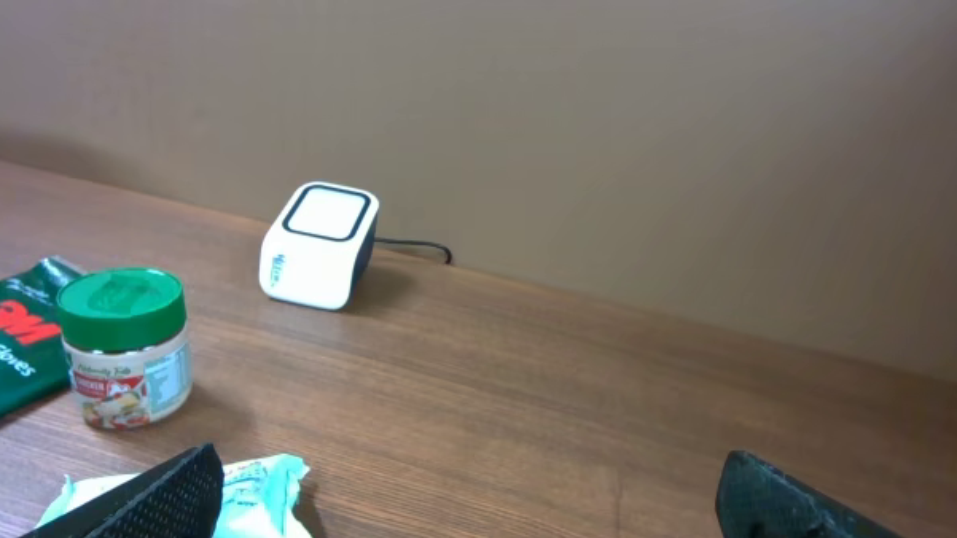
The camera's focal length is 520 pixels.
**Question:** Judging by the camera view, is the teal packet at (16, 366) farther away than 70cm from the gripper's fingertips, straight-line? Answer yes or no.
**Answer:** No

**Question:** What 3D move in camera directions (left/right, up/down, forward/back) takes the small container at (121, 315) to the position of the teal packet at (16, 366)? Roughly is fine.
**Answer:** 10cm to the left, 4cm down, 4cm forward

